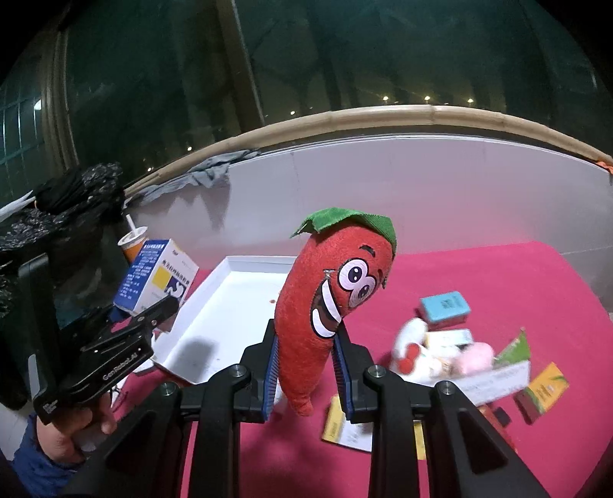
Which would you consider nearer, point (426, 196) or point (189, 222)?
point (426, 196)

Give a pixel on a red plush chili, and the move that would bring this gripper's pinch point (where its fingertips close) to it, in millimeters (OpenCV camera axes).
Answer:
[326, 303], offset (8, -21, -36)

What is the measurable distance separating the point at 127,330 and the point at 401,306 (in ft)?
1.23

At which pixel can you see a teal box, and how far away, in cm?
[444,307], 30.3 cm

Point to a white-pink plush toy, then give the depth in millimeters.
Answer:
[441,353], 221 millimeters

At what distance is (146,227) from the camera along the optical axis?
0.50 metres

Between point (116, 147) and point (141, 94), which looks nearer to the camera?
point (141, 94)

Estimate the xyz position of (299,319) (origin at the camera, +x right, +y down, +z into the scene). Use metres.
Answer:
(-0.001, 0.024, 0.097)

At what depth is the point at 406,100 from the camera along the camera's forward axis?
1.532 ft

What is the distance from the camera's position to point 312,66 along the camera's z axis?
1.467 feet

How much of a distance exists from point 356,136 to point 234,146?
0.25 meters

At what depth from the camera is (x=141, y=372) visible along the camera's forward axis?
12.73 inches

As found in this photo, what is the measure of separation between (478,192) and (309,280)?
47.7cm

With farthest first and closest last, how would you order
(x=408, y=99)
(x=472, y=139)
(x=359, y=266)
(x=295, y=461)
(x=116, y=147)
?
1. (x=116, y=147)
2. (x=408, y=99)
3. (x=472, y=139)
4. (x=295, y=461)
5. (x=359, y=266)

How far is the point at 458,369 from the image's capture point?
0.20 meters

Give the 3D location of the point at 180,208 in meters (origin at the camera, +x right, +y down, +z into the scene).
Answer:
(-0.296, -0.132, 0.506)

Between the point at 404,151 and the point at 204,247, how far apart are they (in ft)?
1.65

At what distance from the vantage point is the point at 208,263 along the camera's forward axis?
0.59 metres

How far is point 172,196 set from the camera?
0.49m

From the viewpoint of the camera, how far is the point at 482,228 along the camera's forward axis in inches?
16.04
